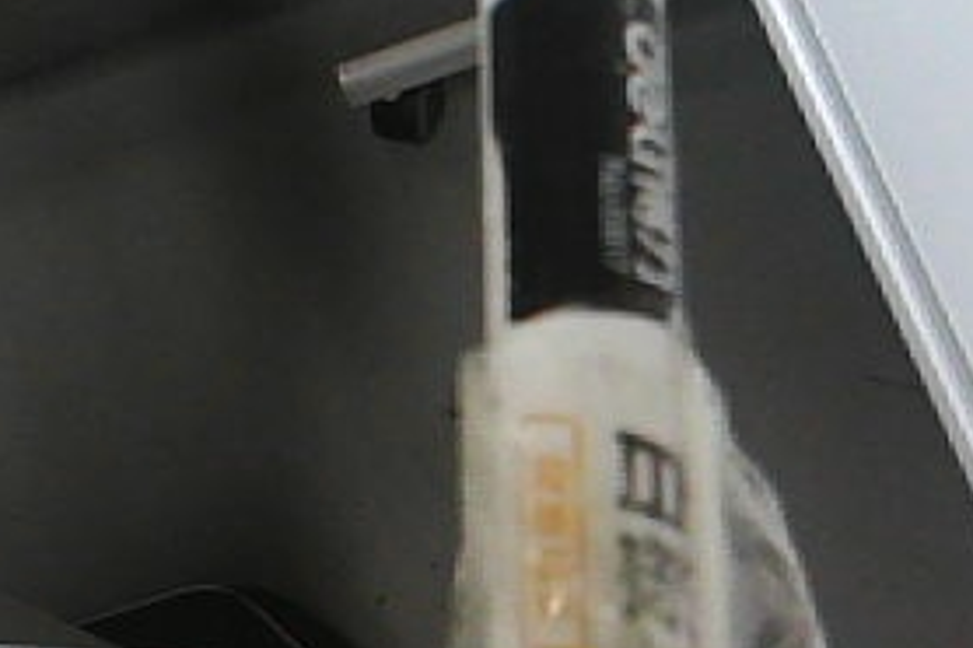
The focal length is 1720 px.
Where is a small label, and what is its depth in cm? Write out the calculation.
Location: (579, 43)
Endpoints: (503, 154), (674, 145)
Size in the image = sqrt((674 - 503)^2 + (154 - 145)^2) = 171 px
Physical size: about 1.3 cm
Distance from the camera = focal length * physical size / size in the image = 1720 * 1.3 / 171 = 13.1 cm
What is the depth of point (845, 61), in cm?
49.9
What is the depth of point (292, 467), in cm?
121.9
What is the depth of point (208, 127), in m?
1.31
